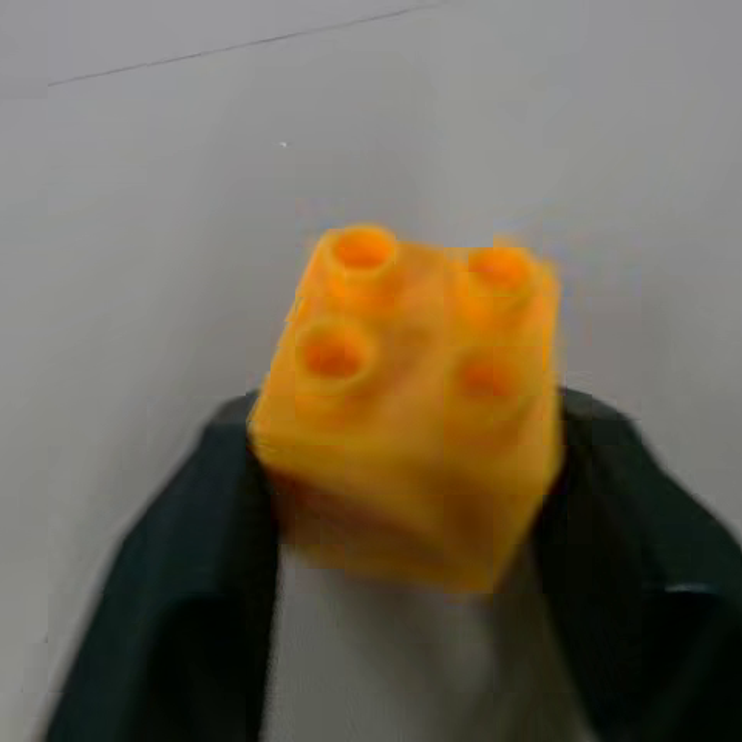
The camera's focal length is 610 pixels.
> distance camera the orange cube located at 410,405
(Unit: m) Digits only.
0.069
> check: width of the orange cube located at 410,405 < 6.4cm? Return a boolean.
True
